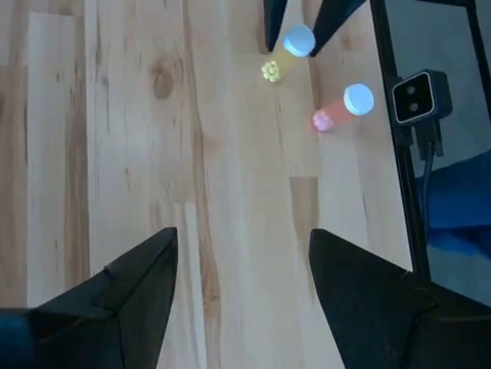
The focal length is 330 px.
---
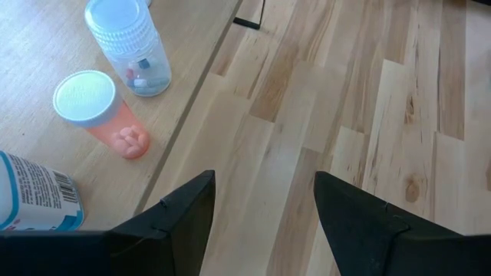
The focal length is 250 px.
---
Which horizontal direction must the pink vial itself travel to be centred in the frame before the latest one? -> Left.
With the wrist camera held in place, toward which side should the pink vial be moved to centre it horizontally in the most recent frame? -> Right.
